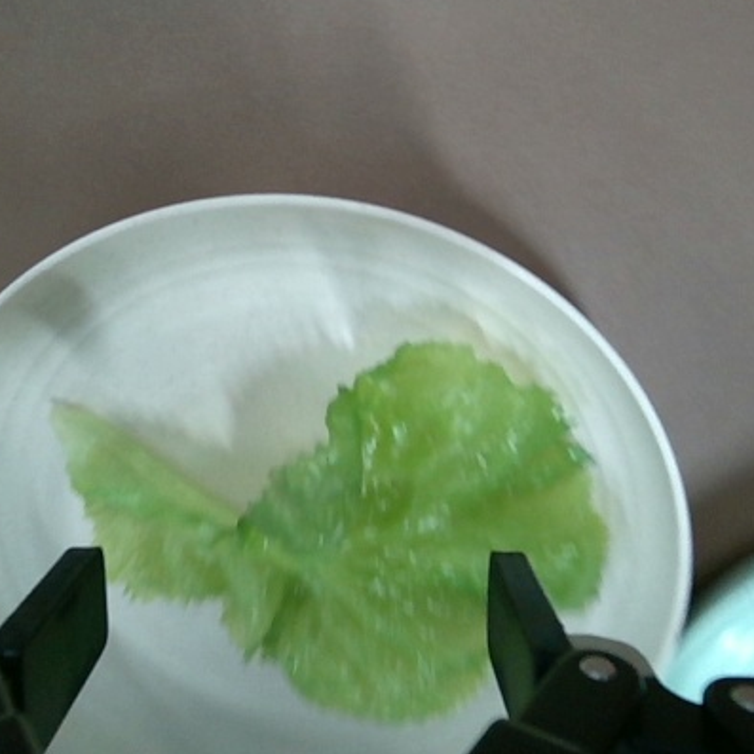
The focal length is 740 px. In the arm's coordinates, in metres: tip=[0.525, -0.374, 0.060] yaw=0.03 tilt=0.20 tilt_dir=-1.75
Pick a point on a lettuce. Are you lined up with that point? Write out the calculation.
Lettuce: pixel (350, 578)
Going straight down, the gripper lands at: (314, 480)
Error right in the image ≈ 0.010 m
Error up in the image ≈ -0.031 m
Image right, in the arm's axes = (cos(yaw), sin(yaw)) = (cos(0.03), sin(0.03)) = (1.000, 0.030)
Image up, in the arm's axes = (-sin(yaw), cos(yaw)) = (-0.030, 1.000)
Move = error right · image right + error up · image up = 0.010 · (1.000, 0.030) + (-0.031) · (-0.030, 1.000) = (0.011, -0.031) m
Target = tip + move = (0.525, -0.374) + (0.011, -0.031) = (0.536, -0.405) m
Distance to move = √(0.011² + (-0.031)²) = 0.033 m
Lined up (within 0.02 m)? 0.033 ≥ 0.02, so no
